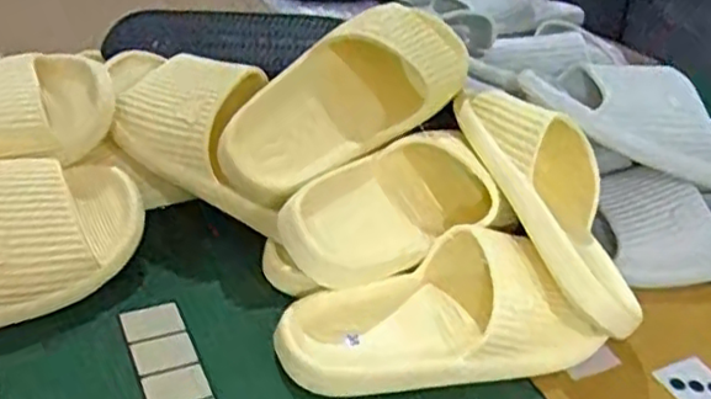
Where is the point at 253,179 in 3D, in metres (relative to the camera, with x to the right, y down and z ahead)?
(-0.074, -0.015, 0.559)

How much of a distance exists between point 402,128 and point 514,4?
23.89 inches

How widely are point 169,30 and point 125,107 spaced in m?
0.166

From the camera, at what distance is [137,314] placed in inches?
21.21

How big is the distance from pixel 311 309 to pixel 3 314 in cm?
20.4

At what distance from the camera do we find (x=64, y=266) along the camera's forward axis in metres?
0.528

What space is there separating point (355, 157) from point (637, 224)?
23.7cm

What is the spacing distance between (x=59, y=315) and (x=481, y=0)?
842 mm

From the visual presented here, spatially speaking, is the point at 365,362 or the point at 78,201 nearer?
the point at 365,362

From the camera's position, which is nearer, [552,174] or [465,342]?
[465,342]

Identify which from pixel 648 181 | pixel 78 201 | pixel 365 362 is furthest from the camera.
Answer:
pixel 648 181

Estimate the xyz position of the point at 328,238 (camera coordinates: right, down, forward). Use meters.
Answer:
(-0.019, 0.028, 0.554)

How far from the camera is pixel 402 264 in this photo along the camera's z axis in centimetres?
56.6

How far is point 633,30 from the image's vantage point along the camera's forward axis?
4.243 ft

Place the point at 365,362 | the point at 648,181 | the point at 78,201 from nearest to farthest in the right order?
the point at 365,362, the point at 78,201, the point at 648,181

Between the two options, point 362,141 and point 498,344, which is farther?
point 362,141

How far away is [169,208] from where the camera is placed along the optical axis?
620 mm

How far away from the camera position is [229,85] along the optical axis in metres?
0.588

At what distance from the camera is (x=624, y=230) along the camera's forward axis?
62.3 centimetres

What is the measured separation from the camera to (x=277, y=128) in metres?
0.577

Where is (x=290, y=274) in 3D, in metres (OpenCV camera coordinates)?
(-0.047, 0.053, 0.551)

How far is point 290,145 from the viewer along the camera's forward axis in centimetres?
57.7

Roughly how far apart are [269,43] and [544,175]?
11.77 inches
